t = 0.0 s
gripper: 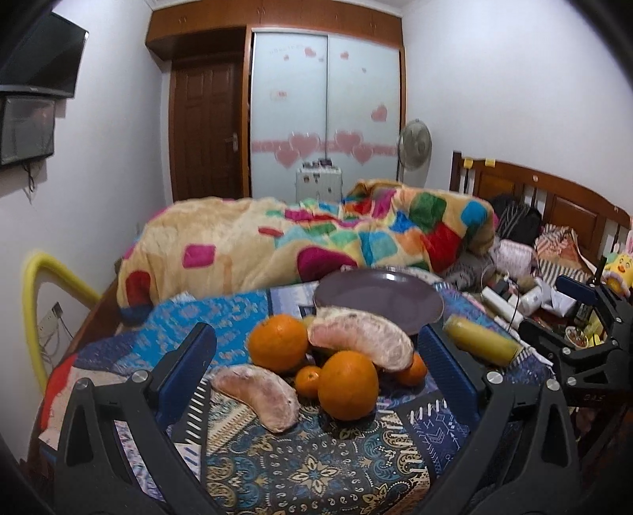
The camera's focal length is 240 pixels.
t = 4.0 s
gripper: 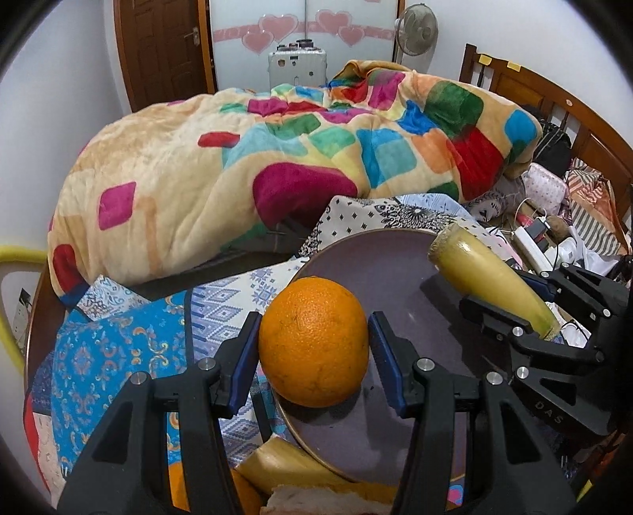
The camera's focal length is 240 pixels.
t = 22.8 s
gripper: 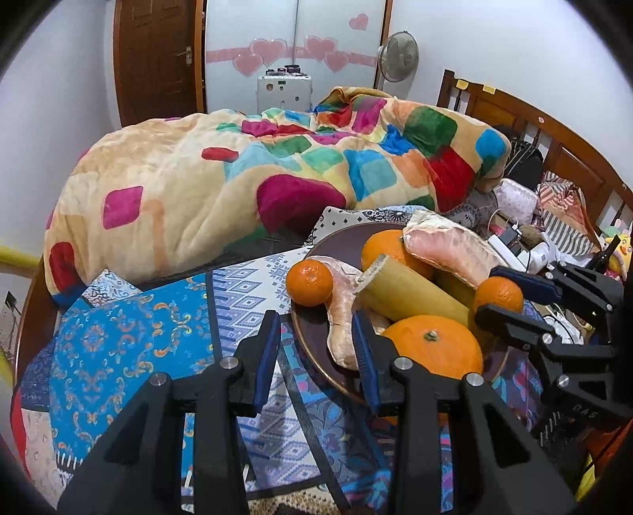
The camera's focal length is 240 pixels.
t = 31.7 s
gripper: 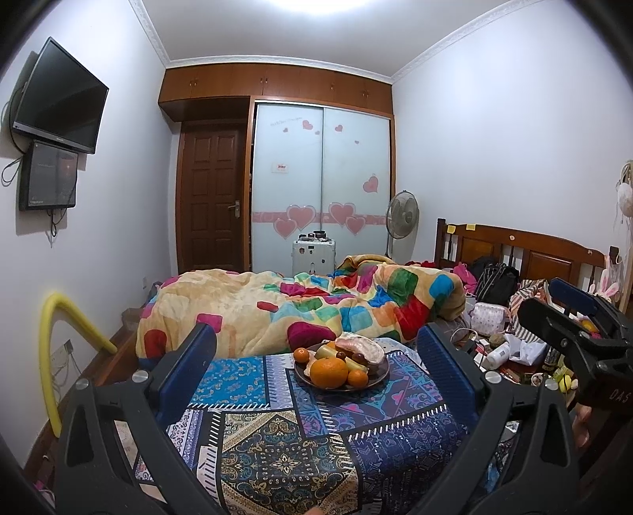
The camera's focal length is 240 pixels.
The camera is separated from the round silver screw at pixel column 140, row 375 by 2.5 in.
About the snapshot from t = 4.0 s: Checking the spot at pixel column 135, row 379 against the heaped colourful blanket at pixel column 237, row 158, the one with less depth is the spot at pixel column 135, row 379.
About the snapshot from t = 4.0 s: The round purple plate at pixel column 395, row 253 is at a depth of 7.5 in.
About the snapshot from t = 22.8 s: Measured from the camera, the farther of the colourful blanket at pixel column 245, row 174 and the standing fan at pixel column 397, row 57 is the standing fan.
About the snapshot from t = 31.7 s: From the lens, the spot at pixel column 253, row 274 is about 48.7 in away.
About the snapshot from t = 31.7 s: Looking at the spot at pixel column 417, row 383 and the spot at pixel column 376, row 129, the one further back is the spot at pixel column 376, row 129.
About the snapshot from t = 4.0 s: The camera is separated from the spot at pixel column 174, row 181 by 13.0 in.
